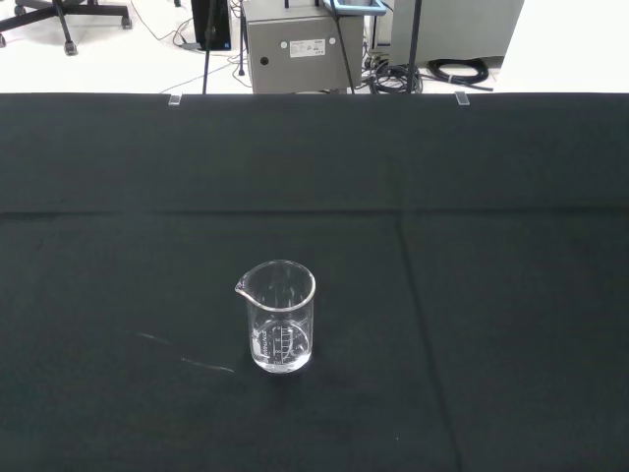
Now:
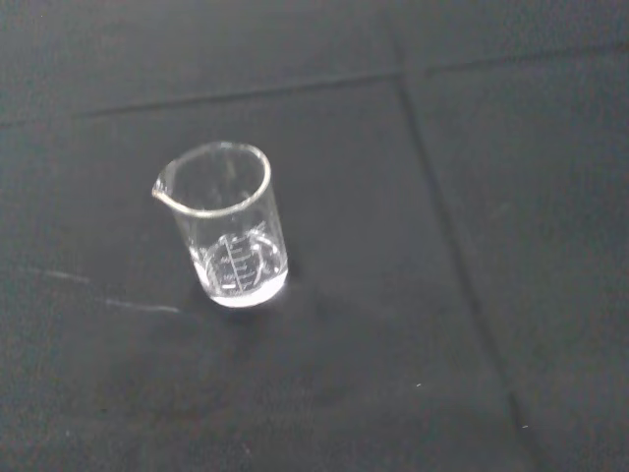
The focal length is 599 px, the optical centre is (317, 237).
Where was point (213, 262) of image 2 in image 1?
[268, 340]
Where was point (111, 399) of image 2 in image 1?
[189, 428]
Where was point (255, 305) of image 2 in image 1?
[287, 372]
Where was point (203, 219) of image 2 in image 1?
[266, 311]
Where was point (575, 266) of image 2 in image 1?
[506, 369]
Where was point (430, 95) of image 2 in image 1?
[418, 231]
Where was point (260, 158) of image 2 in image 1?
[310, 276]
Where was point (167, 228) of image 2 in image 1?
[225, 310]
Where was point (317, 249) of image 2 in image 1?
[333, 337]
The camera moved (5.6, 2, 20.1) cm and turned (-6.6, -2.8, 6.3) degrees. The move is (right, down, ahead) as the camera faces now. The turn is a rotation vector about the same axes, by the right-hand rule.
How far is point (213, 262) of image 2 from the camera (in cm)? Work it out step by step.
Same point in image 1: (268, 340)
Lens distortion: small
Corrected for the turn = (268, 340) rotated by (6.6, 2.8, -6.3) degrees = (305, 273)
Shift in x = 305 − 213 = 92 px
Pixels from centre = 305 − 317 = -12 px
Depth = (focal length × move right − pixels from centre × move ahead) ÷ shift = (599 × 5.6 − (-12) × 20.1) ÷ 92 = (3354.4 − (-241.2)) ÷ 92 = 3595.6 ÷ 92 = 39.1 cm
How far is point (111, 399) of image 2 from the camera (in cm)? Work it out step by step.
Same point in image 1: (189, 428)
Lens distortion: small
Corrected for the turn = (189, 428) rotated by (6.6, 2.8, -6.3) degrees = (240, 364)
Shift in x = 240 − 111 = 129 px
Pixels from centre = 240 − 317 = -77 px
Depth = (focal length × move right − pixels from centre × move ahead) ÷ shift = (599 × 5.6 − (-77) × 20.1) ÷ 129 = (3354.4 − (-1547.7)) ÷ 129 = 4902.1 ÷ 129 = 38.0 cm
